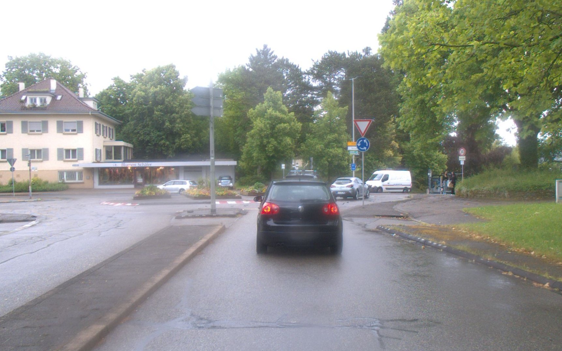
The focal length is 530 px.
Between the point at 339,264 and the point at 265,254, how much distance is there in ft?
5.24

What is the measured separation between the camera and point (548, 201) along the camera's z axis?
19.8 m

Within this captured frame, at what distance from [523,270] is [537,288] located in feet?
3.80

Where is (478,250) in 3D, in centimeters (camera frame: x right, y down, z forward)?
(392, 141, 1036)

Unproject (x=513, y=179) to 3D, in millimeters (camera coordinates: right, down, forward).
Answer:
(12012, 191, 27056)

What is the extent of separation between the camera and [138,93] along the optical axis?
7667 centimetres

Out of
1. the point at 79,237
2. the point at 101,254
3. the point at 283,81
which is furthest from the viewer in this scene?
the point at 283,81

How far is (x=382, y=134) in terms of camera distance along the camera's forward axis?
2605 inches

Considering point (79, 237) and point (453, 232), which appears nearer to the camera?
point (453, 232)

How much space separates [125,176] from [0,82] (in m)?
29.9

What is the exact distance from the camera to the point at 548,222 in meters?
13.0

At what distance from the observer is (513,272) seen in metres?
8.55

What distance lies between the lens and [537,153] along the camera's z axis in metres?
31.0

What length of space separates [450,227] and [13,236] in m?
12.6

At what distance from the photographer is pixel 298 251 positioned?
10.6 m

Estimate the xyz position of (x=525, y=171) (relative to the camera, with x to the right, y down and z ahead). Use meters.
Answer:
(12.40, -0.19, 26.52)

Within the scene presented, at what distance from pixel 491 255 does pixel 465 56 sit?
4657mm

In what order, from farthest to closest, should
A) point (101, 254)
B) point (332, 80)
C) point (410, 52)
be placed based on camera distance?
point (332, 80) → point (410, 52) → point (101, 254)

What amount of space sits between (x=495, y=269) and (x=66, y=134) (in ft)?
207

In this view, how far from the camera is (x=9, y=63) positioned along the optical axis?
261 feet

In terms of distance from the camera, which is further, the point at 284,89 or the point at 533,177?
the point at 284,89

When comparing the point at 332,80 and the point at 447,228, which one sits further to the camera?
the point at 332,80

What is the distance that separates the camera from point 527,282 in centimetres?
786
